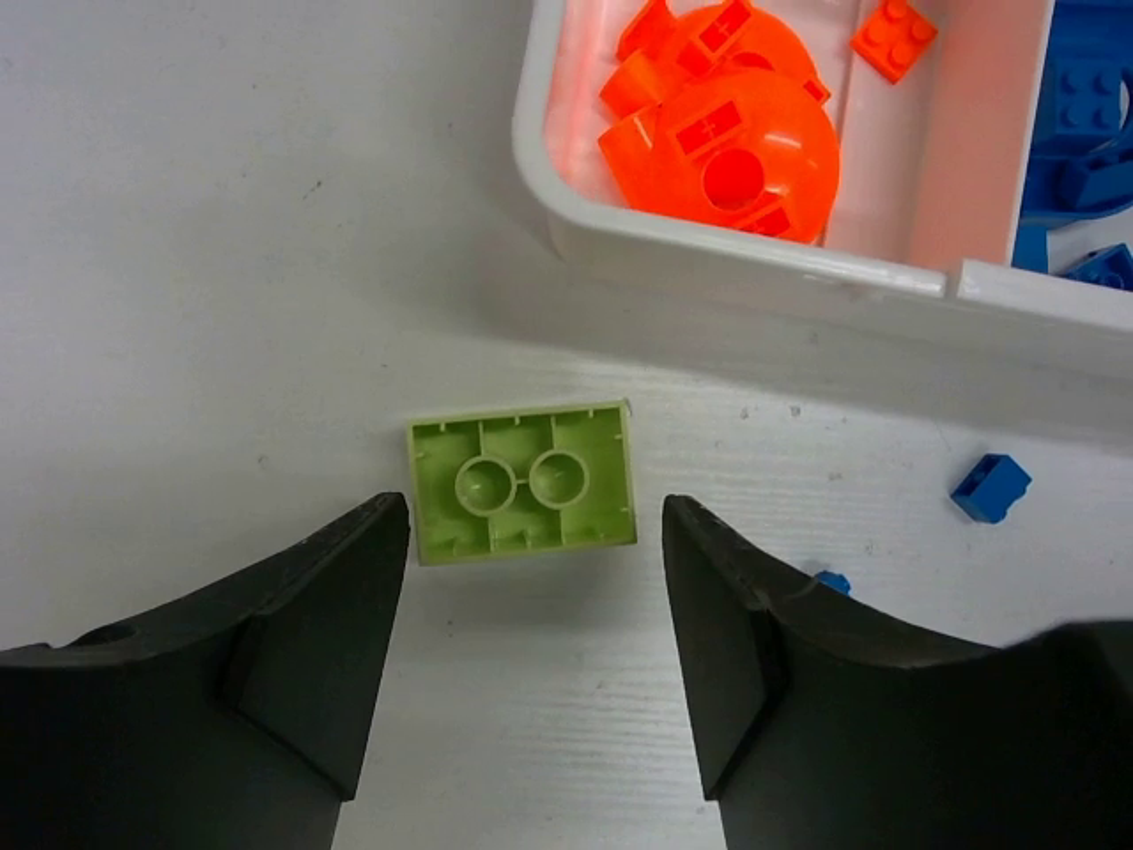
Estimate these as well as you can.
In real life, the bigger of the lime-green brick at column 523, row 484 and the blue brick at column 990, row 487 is the lime-green brick.
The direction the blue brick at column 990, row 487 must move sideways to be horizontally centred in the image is left.
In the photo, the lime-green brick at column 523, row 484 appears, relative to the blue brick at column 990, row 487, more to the left.
